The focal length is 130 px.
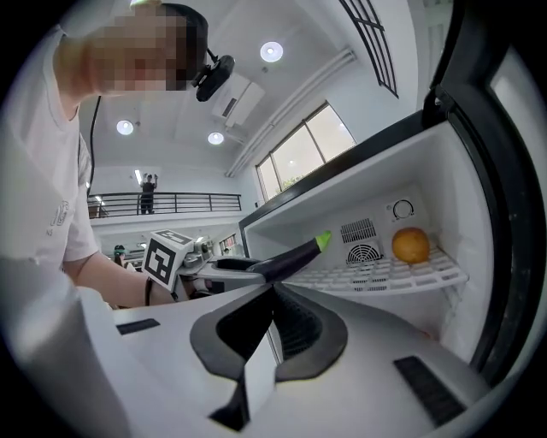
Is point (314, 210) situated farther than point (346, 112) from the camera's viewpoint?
No

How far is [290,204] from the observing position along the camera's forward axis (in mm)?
191

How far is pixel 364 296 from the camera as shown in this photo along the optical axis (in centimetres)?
14.0

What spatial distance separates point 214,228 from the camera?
16.113ft

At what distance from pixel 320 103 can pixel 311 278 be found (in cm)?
454.2

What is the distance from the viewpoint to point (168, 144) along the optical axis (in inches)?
137.40

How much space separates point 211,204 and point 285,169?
2956 mm

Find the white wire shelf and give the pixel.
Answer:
[389, 276]

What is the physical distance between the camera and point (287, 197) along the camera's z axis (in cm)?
19.4

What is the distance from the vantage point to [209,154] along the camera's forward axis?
15.244ft

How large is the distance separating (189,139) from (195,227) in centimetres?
312.0

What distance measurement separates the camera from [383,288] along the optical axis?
13.3 cm

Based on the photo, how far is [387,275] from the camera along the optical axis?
160 mm

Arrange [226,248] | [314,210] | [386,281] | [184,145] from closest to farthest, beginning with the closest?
[386,281] → [314,210] → [184,145] → [226,248]

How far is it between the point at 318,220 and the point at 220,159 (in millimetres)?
5693

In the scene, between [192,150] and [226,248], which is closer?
[192,150]

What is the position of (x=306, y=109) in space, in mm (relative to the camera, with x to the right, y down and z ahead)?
(950, -3231, 3099)

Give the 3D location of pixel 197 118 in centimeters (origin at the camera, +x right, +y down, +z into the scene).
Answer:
(-239.2, -313.9, 307.6)
